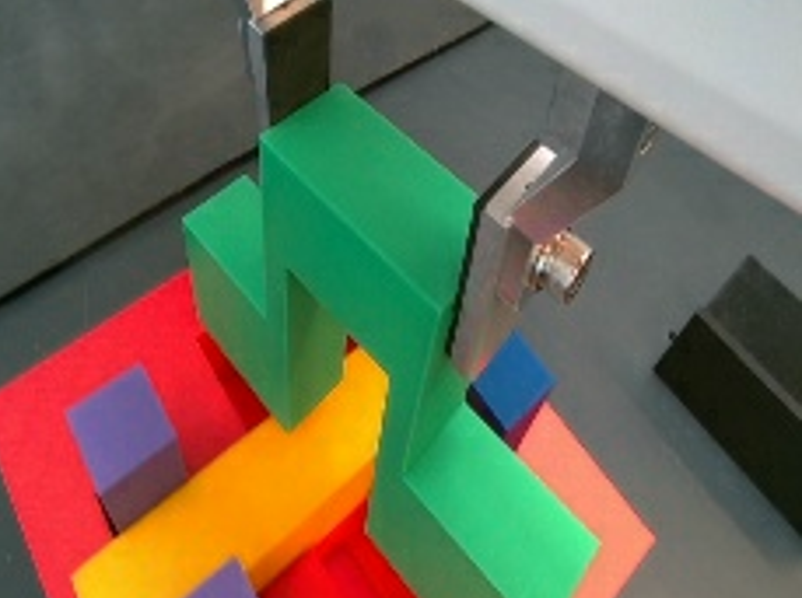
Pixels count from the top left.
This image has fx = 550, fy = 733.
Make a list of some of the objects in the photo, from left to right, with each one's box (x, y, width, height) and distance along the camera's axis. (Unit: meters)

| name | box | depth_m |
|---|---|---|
| purple block | [67, 364, 122, 168] | 0.195 |
| blue block | [469, 332, 84, 105] | 0.220 |
| black block | [655, 259, 147, 273] | 0.316 |

